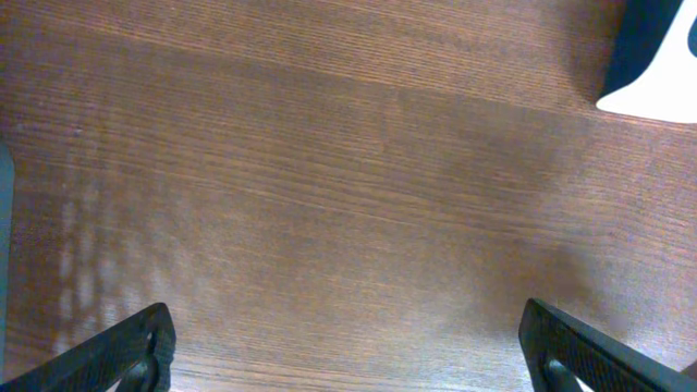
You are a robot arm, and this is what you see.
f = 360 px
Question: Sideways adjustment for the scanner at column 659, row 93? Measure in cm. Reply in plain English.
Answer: For the fingers to line up with the scanner at column 659, row 93, the hand should shift 20.2 centimeters right.

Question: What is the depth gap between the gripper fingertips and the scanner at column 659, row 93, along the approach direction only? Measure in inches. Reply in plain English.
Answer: To be level with the scanner at column 659, row 93, the gripper must still advance 6.5 inches.

